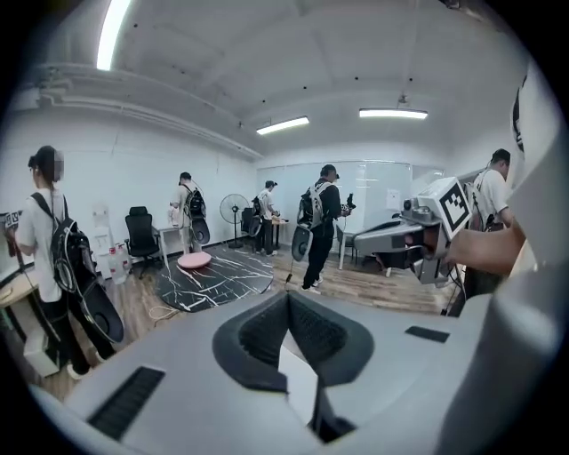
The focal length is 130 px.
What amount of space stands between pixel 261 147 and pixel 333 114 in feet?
7.766

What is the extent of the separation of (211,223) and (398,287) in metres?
4.279

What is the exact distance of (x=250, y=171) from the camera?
4178mm

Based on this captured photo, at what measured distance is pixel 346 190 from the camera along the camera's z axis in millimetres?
3060

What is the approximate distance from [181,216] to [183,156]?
1.671 m

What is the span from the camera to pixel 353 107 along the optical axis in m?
2.280

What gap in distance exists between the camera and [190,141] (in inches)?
96.58

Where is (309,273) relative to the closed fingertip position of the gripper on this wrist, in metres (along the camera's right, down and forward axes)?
(0.301, 0.559, 1.553)

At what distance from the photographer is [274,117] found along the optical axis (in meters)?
2.987

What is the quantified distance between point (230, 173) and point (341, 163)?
3052 millimetres

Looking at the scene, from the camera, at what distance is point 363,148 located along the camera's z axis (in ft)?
8.903

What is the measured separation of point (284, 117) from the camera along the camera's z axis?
296.6 centimetres

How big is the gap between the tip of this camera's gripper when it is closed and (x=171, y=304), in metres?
0.701

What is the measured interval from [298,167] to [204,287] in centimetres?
359.3

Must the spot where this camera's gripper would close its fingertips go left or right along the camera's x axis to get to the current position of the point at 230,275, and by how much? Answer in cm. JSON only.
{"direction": "left", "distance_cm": 35.8}

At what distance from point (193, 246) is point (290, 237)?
254.4 centimetres

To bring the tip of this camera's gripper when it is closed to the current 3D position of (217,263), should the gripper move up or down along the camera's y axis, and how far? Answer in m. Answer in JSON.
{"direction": "down", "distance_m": 0.230}

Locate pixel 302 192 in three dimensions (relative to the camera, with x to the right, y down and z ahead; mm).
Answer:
(456, -918, 3566)

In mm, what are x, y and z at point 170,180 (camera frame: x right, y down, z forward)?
(-2449, -960, 2241)

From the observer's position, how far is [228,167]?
11.539 ft

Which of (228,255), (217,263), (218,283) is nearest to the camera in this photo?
(218,283)

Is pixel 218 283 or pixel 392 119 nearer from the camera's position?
pixel 218 283

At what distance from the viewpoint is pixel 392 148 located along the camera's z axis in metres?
2.395

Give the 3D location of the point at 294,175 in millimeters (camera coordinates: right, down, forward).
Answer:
(246, -1419, 3612)

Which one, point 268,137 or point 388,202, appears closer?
point 388,202

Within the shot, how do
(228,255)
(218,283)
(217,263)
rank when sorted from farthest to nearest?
(228,255) > (217,263) > (218,283)
